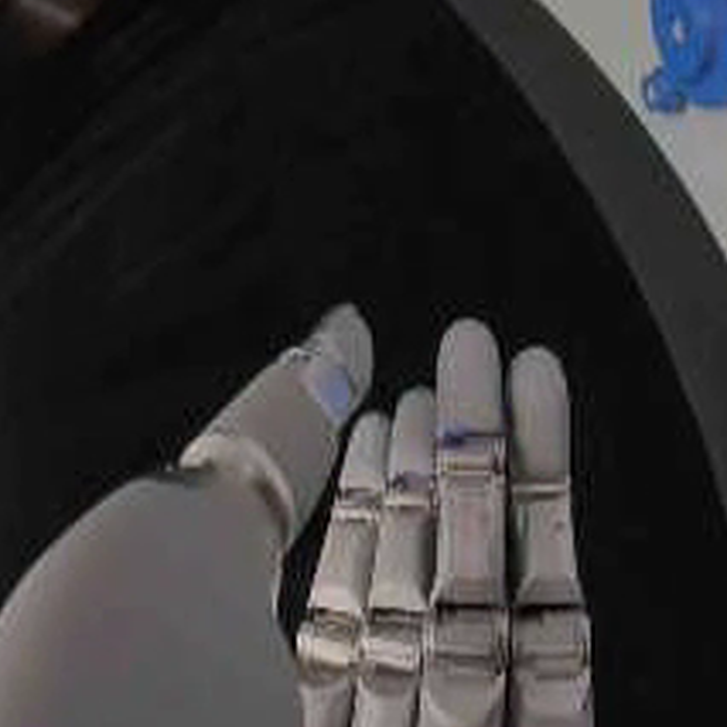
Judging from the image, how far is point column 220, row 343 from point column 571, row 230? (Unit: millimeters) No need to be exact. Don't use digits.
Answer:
Six hundred nine millimetres
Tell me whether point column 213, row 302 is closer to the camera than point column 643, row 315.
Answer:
No
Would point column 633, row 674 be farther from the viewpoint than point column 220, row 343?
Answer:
No
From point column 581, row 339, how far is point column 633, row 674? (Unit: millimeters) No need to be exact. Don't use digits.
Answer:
Three hundred sixty-six millimetres
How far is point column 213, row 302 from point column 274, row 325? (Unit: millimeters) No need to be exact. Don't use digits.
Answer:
One hundred forty-six millimetres
